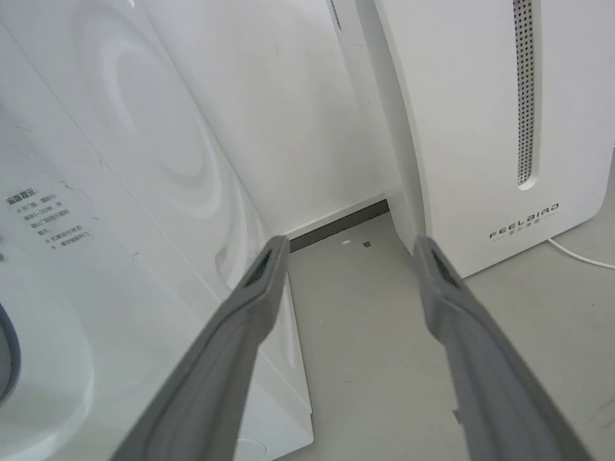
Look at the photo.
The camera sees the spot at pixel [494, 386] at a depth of six centimetres.
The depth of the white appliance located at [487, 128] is forty-one centimetres.
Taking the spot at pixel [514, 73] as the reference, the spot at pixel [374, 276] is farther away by thirty-five centimetres.
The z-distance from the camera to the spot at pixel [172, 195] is thirty-seven centimetres.
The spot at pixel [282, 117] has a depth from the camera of seventy-three centimetres.
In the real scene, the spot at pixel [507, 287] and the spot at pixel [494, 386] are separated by sixty-one centimetres, point to point.
